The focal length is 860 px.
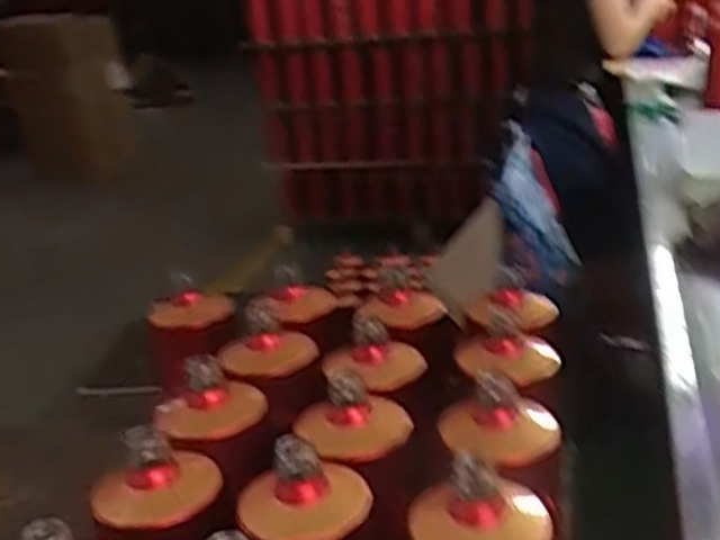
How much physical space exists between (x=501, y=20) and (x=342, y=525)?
255.0cm

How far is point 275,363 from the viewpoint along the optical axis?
0.72 m

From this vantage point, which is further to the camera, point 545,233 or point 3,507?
point 545,233

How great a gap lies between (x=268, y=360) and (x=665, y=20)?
2.34 m

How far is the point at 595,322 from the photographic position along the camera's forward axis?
174.1cm

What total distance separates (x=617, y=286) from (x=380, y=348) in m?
1.17

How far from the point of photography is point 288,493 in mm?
513

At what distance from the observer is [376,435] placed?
587 mm

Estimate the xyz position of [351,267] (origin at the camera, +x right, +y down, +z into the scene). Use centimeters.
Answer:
(-2.0, -0.7, 204.2)

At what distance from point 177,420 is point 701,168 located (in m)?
1.01

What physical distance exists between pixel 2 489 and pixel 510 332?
1.880 ft

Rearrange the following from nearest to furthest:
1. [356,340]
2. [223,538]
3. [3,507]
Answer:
[223,538], [356,340], [3,507]

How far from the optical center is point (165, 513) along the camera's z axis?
535 millimetres

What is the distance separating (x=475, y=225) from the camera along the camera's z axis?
146.7 centimetres

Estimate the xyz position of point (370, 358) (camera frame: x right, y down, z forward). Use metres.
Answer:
(0.009, 0.070, 0.681)

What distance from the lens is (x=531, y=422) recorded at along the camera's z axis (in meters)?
0.57

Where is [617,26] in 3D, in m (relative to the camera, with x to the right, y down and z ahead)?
(0.774, -0.734, 2.555)

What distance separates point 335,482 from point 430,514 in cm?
6.2

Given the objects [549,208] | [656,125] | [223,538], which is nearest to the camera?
[223,538]

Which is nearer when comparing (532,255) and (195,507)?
(195,507)

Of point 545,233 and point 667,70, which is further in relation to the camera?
point 667,70

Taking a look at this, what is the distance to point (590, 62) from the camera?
2508mm

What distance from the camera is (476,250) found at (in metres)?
1.48
